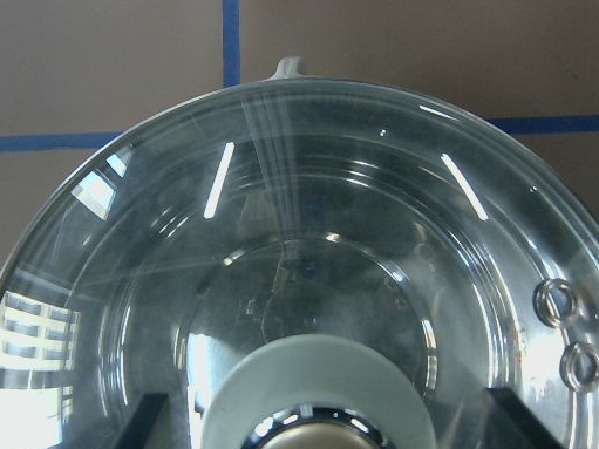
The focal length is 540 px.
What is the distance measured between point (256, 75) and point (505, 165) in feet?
0.586

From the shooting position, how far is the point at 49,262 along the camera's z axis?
0.202 m

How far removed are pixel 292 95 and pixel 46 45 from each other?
8.36 inches

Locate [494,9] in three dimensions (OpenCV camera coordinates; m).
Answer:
(0.118, -0.130, 0.325)

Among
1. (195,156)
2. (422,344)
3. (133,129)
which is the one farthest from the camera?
(422,344)

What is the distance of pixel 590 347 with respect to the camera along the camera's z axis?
0.657 feet

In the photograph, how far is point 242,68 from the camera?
32.7cm

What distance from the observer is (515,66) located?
324mm

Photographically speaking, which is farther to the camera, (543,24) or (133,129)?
(543,24)

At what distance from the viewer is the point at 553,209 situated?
0.194 metres

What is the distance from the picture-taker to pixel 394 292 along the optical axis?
0.913 feet

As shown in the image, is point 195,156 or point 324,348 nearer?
point 324,348

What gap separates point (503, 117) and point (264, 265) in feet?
0.557

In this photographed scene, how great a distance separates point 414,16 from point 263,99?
17.1 centimetres

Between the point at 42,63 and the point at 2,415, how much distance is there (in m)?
0.221

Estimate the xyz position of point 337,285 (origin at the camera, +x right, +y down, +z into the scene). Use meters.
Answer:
(0.019, 0.031, 0.282)

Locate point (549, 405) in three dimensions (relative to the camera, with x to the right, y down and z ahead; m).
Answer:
(0.099, 0.072, 0.220)

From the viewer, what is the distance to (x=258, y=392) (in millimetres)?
147

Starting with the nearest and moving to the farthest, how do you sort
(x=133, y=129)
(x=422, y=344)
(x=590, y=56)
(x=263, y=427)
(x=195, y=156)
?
(x=263, y=427) → (x=133, y=129) → (x=195, y=156) → (x=422, y=344) → (x=590, y=56)

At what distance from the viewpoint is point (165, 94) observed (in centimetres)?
32.8

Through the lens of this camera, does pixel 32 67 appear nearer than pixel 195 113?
No

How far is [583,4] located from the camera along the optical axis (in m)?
0.324

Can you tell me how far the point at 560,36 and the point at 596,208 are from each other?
104mm
